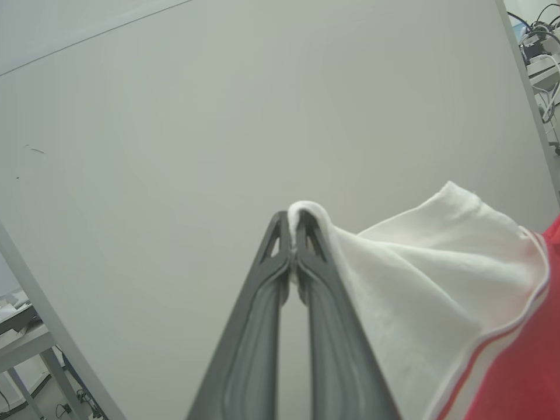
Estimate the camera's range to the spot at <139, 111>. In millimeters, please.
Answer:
around 333 millimeters
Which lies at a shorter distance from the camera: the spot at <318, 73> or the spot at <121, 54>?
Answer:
the spot at <121, 54>
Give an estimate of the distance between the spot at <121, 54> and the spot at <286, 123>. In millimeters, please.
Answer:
around 234 millimeters
